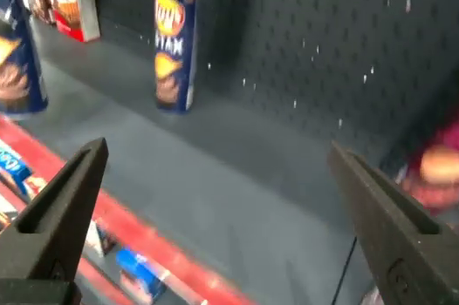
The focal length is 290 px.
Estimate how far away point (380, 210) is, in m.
0.09
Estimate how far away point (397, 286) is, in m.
0.08
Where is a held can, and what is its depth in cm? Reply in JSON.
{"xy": [8, 60], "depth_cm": 31.4}
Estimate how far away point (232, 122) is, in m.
0.45
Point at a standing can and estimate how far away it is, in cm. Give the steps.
Location: (174, 52)
Edges: (154, 56), (195, 57)
Size in pixels = √((195 - 154)² + (57 - 56)²) = 41 px
Actual size ≈ 6.0 cm
Distance from the camera = focal length · actual size / size in pixels = 290 · 6.0 / 41 = 42.4 cm
